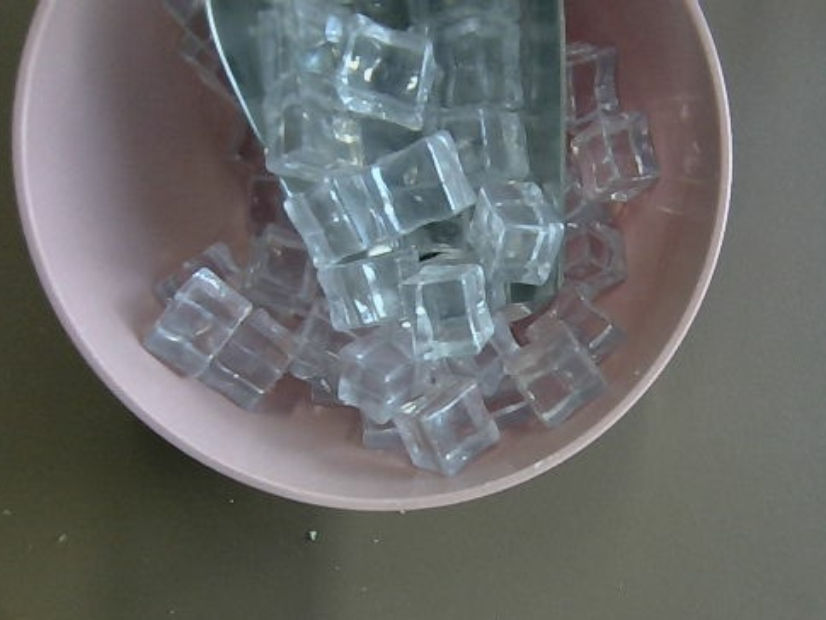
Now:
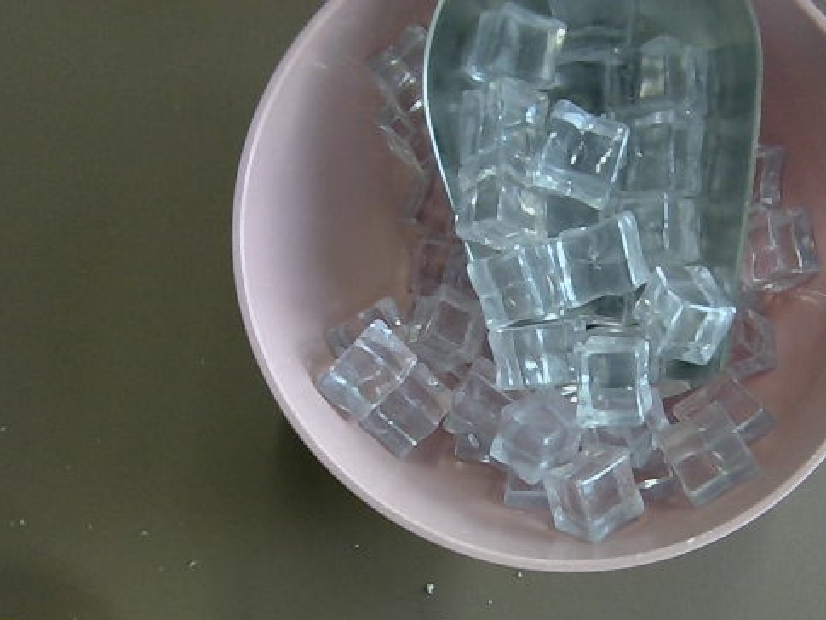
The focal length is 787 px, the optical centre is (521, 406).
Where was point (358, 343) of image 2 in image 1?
[178, 296]
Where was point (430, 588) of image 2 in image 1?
[312, 535]
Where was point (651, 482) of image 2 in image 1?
[511, 409]
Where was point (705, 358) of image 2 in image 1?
[543, 278]
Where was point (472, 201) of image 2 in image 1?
[280, 133]
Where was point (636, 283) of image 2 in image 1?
[456, 207]
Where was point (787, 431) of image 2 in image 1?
[634, 344]
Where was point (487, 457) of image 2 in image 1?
[339, 400]
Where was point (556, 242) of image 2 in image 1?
[373, 170]
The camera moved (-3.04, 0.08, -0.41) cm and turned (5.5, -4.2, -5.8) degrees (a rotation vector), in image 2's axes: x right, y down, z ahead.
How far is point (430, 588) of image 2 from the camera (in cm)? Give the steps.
Match in image 1: (312, 535)
Lens distortion: small
Without the rotation = (312, 535) rotated by (-5.5, 4.2, 5.8) degrees = (354, 592)
Shift in x = 354 − 430 = -76 px
Pixels from centre = 354 − 521 = -167 px
Depth = (focal length × move right − pixels from centre × move ahead) ÷ shift = (787 × (-3.04) − (-167) × (-0.41)) ÷ (-76) = (-2392.48 − 68.47) ÷ (-76) = -2460.95 ÷ (-76) = 32.4 cm
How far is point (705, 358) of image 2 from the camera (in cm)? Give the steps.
Match in image 1: (543, 278)
Lens distortion: small
Without the rotation = (543, 278) rotated by (-5.5, 4.2, 5.8) degrees = (609, 360)
Shift in x = 609 − 705 = -96 px
Pixels from centre = 609 − 521 = 88 px
Depth = (focal length × move right − pixels from centre × move ahead) ÷ shift = (787 × (-3.04) − 88 × (-0.41)) ÷ (-96) = (-2392.48 − (-36.08)) ÷ (-96) = -2356.4 ÷ (-96) = 24.5 cm
